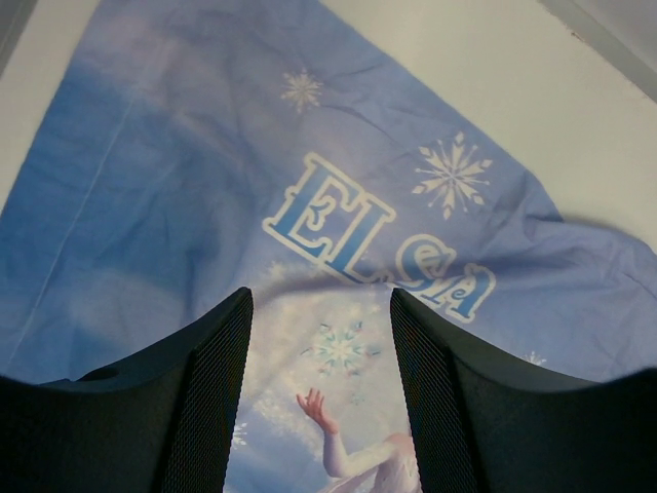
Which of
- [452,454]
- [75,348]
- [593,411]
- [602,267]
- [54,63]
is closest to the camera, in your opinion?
[593,411]

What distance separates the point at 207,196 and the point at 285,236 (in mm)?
72

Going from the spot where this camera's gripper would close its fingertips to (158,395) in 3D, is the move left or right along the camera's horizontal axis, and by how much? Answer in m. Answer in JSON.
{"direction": "left", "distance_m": 0.025}

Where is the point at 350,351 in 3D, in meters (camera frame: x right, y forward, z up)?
(0.020, 0.376, -0.096)

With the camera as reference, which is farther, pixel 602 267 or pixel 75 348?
pixel 602 267

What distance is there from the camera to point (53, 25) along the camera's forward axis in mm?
293

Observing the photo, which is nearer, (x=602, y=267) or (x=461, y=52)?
(x=461, y=52)

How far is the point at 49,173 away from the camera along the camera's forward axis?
31.1 cm

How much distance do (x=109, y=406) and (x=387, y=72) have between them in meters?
0.336

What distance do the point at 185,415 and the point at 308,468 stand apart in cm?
37.0

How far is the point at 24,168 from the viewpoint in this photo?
12.11 inches

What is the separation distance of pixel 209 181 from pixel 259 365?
16.8 cm

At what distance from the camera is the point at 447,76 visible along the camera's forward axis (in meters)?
0.342

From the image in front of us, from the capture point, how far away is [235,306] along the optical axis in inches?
4.88

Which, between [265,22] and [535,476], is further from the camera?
[265,22]

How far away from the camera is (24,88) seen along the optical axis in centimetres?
29.8

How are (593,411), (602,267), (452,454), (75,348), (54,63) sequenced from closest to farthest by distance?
(593,411) → (452,454) → (54,63) → (75,348) → (602,267)

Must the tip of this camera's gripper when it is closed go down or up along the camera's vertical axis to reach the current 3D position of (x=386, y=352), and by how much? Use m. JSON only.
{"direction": "down", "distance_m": 0.080}

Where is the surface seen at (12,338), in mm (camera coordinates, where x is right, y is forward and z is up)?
(-263, 331, -74)

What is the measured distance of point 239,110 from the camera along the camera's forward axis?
0.321 meters

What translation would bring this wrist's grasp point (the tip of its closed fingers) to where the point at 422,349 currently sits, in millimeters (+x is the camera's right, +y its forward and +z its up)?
(28, -43, -8)

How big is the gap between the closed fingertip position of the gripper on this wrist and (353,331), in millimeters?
232

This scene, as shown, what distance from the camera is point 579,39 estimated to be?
0.355 m

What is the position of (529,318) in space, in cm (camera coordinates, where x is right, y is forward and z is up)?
(20.0, 40.1, -7.0)

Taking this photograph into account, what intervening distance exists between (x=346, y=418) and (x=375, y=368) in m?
0.059

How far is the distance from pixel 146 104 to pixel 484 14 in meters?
0.287

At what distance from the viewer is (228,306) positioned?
0.125 m
